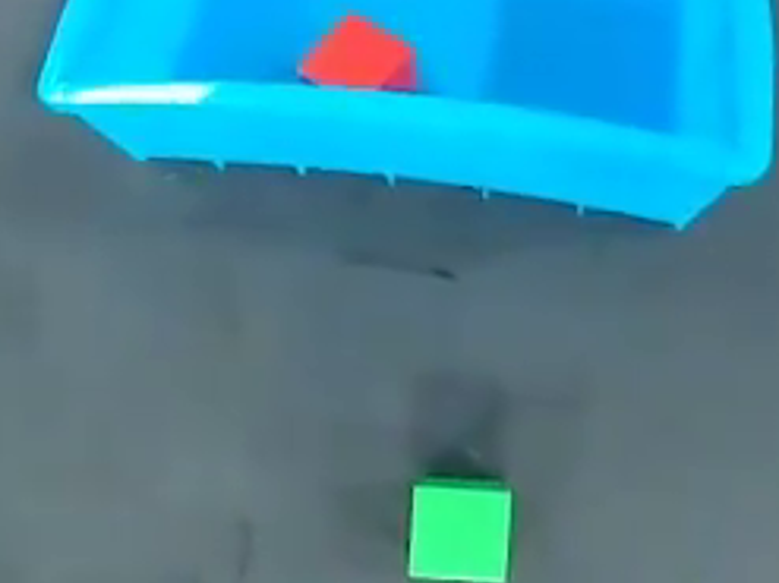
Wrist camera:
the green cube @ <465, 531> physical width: 3.1 cm
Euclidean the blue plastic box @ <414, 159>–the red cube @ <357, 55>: 4.4 cm
